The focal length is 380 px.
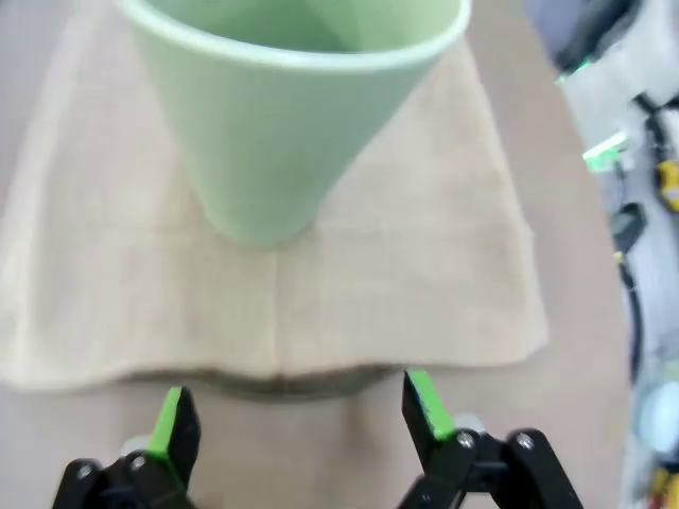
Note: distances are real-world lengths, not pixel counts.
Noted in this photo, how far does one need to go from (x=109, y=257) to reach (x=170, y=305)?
0.04 metres

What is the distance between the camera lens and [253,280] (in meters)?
0.20

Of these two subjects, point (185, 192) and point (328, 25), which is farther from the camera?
point (185, 192)

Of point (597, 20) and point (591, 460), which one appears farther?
point (597, 20)

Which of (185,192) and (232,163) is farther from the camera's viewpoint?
(185,192)

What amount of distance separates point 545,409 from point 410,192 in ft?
0.62

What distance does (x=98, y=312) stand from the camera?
0.17 m

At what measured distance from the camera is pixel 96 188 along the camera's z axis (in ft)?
0.62

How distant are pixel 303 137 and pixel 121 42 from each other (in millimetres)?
229

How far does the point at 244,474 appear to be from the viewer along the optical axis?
18.9 centimetres

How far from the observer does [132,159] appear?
0.20 metres

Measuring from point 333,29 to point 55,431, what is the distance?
0.25 meters

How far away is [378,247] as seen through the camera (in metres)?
0.23

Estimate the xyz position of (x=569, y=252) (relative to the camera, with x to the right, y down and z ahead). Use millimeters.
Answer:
(197, -8, 278)

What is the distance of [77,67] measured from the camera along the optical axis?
8.18 inches

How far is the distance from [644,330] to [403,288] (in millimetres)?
544

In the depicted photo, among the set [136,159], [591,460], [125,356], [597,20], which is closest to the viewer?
[125,356]

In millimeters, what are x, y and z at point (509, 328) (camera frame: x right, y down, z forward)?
(110, 40, 218)

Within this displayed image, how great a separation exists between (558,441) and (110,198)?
35.1cm

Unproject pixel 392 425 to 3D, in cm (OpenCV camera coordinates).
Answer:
(3.6, 9.7, 21.5)

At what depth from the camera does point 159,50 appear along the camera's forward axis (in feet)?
0.22

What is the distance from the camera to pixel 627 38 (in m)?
0.34

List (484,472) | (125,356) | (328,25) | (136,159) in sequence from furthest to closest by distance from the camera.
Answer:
(136,159) > (125,356) > (328,25) > (484,472)
